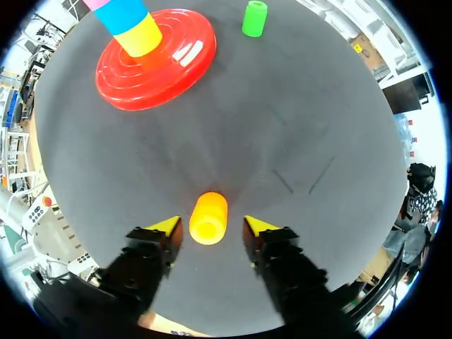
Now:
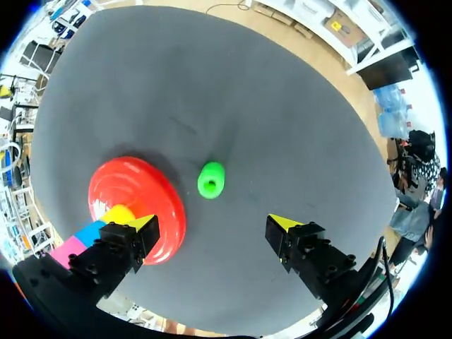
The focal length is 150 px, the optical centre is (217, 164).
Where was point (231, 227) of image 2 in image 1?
[262, 70]
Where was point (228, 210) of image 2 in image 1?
[261, 55]
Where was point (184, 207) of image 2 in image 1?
[216, 44]
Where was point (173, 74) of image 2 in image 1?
out of view
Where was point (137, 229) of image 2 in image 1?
on the gripper
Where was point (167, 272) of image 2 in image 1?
[147, 136]
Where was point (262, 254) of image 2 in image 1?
[296, 125]
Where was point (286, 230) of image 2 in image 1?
on the gripper
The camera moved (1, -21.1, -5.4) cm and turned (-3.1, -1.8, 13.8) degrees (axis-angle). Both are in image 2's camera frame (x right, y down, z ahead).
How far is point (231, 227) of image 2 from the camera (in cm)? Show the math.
Same point in image 1: (262, 70)
Lens distortion: too large to triangulate
Estimated depth ~ 18.9 cm
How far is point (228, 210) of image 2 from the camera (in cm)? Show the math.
Same point in image 1: (261, 55)
Lens distortion: too large to triangulate
Estimated depth ~ 18.7 cm
